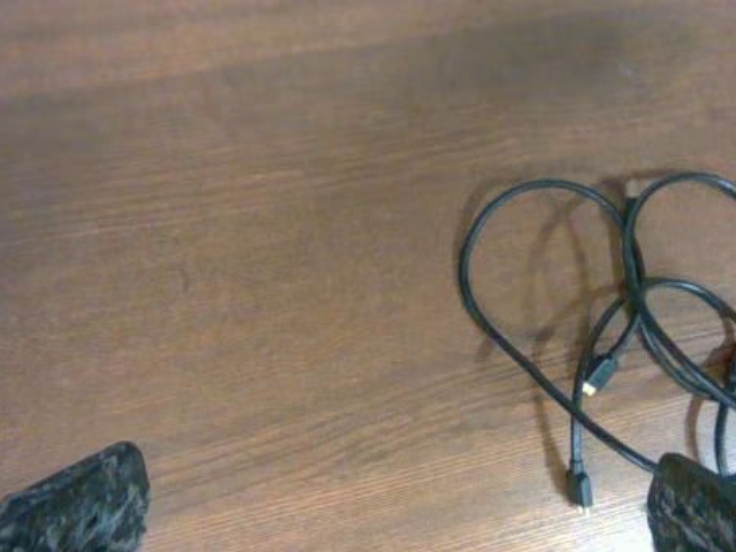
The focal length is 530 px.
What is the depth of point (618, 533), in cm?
32.1
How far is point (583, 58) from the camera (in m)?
0.39
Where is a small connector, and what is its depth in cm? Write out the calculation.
Position in the image: (604, 368)
Edge pixels: (589, 396), (609, 356)
Size in pixels = √((609 - 589)² + (396 - 356)²) = 45 px
True size ≈ 2.9 cm
Distance from the camera = focal length · true size / size in pixels = 530 · 2.9 / 45 = 34.2 cm
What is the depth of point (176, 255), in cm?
32.7
